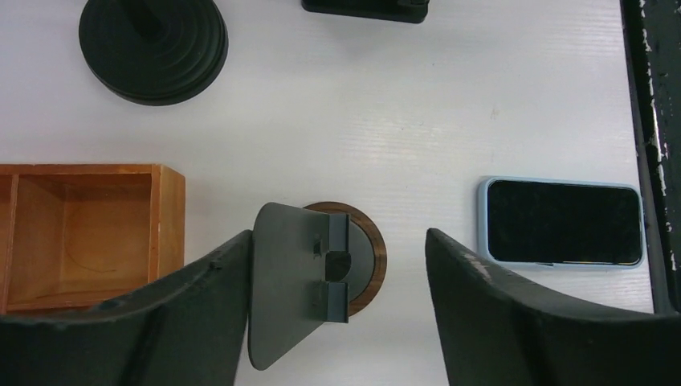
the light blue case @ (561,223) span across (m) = 0.076
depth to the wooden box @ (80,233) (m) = 0.260
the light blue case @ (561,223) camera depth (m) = 0.298
